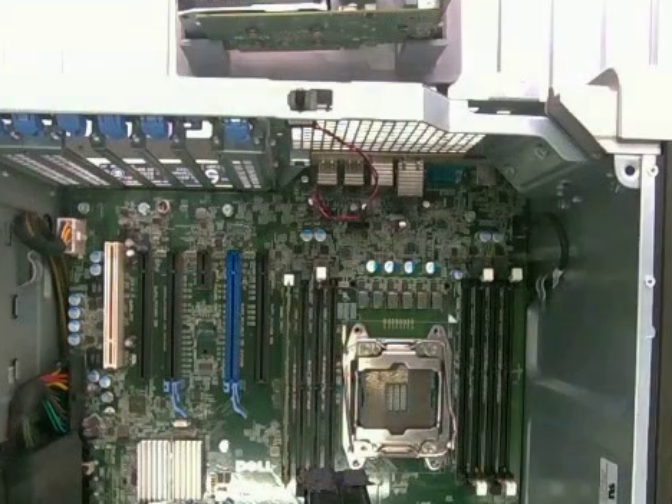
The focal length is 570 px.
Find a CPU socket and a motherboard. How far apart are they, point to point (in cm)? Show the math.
CPU socket: at (397, 407), depth ~ 40.2 cm
Motherboard: at (266, 338), depth ~ 40.0 cm
Offset in the image plane ~ 10.5 cm
Depth offset = 40.2 - 40.0 = 0.2 cm
Distance = sqrt(offset in the image plane**2 + depth offset**2) = sqrt(10.5**2 + 0.2**2) = 10.5 cm
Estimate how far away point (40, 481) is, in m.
0.320
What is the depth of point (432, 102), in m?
0.256
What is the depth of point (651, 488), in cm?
25.7
